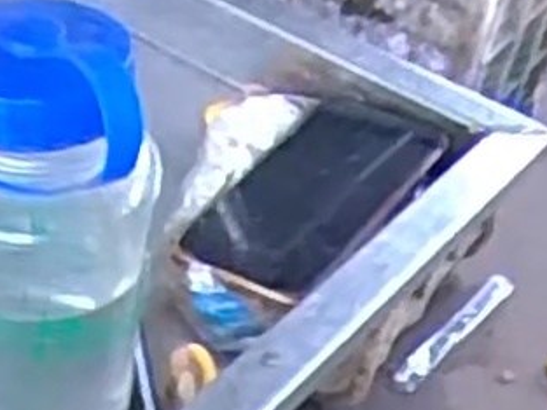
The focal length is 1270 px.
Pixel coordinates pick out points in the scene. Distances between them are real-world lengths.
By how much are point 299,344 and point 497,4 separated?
1.405 feet

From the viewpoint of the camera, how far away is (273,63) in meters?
0.75

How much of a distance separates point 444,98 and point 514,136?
0.156ft

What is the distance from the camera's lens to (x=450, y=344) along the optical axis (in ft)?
3.91

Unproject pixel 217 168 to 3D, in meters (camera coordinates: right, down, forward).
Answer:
(-0.029, -0.019, 0.668)

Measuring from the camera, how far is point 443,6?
118.7 centimetres

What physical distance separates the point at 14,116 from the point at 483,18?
1.822 feet

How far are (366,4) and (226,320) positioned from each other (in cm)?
67.3

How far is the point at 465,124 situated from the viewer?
691mm

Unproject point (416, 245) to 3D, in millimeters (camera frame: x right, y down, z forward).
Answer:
(66, 18, 601)

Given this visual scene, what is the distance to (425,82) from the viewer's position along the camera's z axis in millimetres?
714

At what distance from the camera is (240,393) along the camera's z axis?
0.51 meters

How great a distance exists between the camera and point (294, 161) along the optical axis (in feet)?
2.23

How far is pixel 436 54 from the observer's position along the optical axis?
118.1cm

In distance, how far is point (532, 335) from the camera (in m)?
1.23

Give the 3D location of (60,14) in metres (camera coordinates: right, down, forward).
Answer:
(-0.068, -0.061, 0.403)
